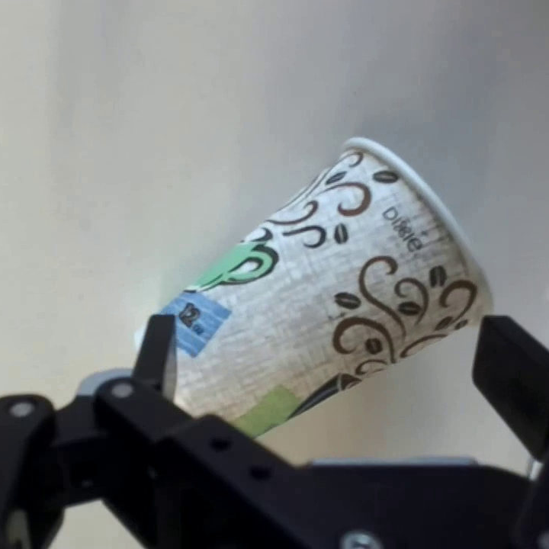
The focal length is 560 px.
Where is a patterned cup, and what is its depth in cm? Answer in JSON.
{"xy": [349, 283], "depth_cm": 19.3}
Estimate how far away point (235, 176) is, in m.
0.251
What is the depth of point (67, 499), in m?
0.115
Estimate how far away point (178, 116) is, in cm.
24.0
